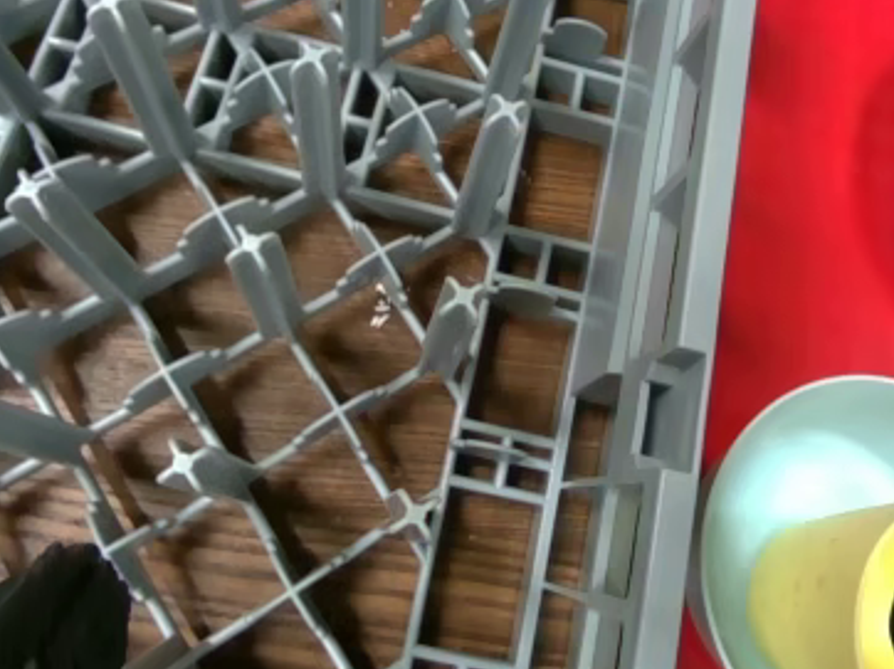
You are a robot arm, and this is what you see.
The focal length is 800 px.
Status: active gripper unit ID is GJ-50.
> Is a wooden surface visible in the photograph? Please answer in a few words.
Yes, it is.
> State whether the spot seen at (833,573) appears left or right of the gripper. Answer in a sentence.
Pretty sure it's right.
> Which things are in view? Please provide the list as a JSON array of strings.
["grey plastic rack", "brown wooden surface", "red surface", "pale round container", "yellow object", "black object at the lower left edge"]
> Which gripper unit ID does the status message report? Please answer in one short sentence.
The reported gripper unit ID is GJ-50.
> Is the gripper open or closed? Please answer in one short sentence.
It cannot be determined from this photograph whether the gripper is open or closed.
